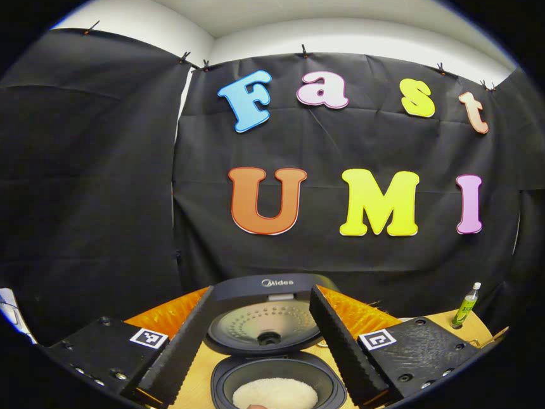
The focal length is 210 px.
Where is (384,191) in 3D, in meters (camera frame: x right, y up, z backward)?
(0.447, 0.055, -0.713)

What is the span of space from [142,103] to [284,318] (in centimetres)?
96.9

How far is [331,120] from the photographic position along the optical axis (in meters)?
0.756

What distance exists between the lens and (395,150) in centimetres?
69.7

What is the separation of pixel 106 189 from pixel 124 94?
453mm

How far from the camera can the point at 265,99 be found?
800 mm

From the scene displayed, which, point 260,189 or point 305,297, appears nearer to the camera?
point 305,297

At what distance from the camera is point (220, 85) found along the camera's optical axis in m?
0.834

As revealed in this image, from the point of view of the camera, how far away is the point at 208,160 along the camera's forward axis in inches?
32.76

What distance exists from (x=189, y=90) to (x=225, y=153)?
489 mm

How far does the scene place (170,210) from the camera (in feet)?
2.669

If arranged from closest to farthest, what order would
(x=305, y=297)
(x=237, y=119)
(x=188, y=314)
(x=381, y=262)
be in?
(x=188, y=314)
(x=305, y=297)
(x=381, y=262)
(x=237, y=119)

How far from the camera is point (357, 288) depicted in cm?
71.6

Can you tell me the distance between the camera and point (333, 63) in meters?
0.733

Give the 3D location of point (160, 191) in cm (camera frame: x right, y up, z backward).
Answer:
(-47.9, 6.3, -77.0)

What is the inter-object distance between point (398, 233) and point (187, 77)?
1343 mm

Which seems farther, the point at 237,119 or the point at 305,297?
the point at 237,119

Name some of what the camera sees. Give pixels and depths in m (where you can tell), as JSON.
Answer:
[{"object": "open rice cooker", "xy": [277, 387]}, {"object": "raised lid", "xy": [265, 326], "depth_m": 0.245}, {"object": "bottle", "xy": [466, 302]}]
